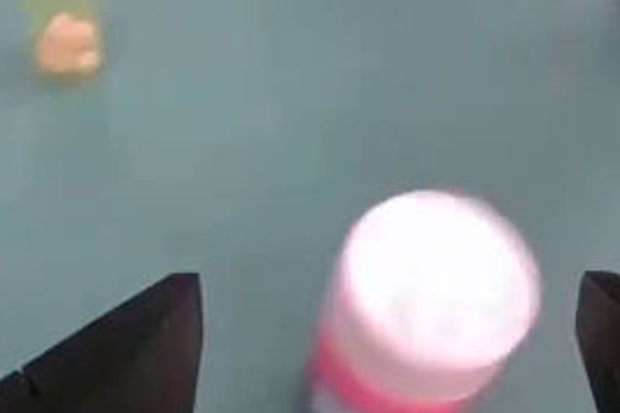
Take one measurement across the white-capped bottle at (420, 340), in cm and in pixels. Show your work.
Real size ≈ 3.7 cm
Edges: (333, 267), (481, 391)
Size in pixels = sqrt((481 - 333)^2 + (391 - 267)^2) = 193 px
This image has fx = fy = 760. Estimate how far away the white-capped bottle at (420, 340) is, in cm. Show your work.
Depth = focal length * real size / size in pixels = 760 * 3.7 / 193 = 14.6 cm
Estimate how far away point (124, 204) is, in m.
0.229
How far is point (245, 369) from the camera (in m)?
0.206
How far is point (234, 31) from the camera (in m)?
0.277
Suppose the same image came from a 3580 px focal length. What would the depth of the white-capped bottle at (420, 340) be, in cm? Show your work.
Depth = focal length * real size / size in pixels = 3580 * 3.7 / 193 = 68.6 cm
